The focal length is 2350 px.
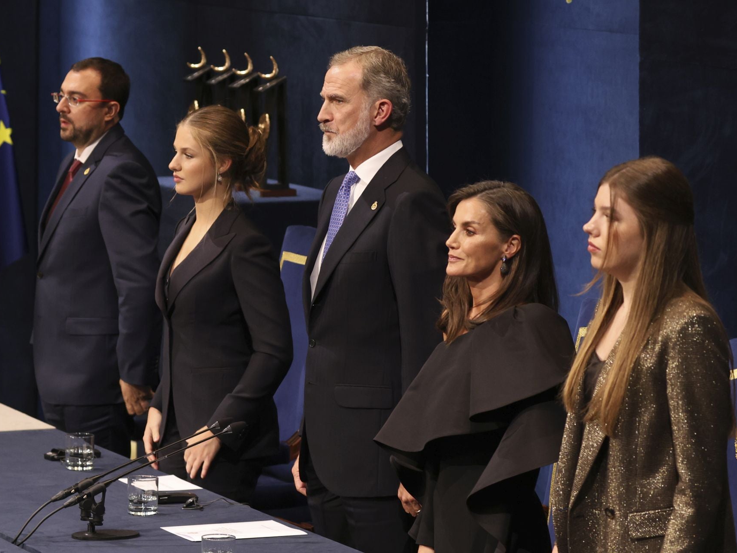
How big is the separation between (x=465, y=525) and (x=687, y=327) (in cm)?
113

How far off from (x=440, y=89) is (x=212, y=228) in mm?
5017

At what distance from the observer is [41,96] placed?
38.8 ft

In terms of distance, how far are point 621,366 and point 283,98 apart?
7.32 m

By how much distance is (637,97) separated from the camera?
27.9ft

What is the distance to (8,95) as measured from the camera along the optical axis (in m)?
11.7

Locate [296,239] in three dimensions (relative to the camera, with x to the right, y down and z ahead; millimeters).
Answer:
(-290, -149, 9452)

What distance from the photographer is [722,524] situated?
4.02 metres

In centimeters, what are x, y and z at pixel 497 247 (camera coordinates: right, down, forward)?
(28, -6, 516)

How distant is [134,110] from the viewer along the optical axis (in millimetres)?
11582

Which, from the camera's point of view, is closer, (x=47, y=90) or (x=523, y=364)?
(x=523, y=364)

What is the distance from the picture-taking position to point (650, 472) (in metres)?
4.04

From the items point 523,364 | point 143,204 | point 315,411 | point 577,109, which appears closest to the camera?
point 523,364

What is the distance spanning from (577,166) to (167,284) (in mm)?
3413

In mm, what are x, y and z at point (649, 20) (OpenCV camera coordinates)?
(997, -906, 8331)

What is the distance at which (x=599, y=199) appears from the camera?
13.8 feet

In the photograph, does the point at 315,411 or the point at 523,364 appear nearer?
the point at 523,364

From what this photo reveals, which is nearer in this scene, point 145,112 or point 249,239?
point 249,239

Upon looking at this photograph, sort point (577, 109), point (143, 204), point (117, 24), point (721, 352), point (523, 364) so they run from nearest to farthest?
1. point (721, 352)
2. point (523, 364)
3. point (143, 204)
4. point (577, 109)
5. point (117, 24)

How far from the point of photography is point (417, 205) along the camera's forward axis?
18.8ft

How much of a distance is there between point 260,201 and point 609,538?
23.2 ft

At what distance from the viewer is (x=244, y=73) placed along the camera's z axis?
36.9ft

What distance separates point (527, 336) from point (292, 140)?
23.1 feet
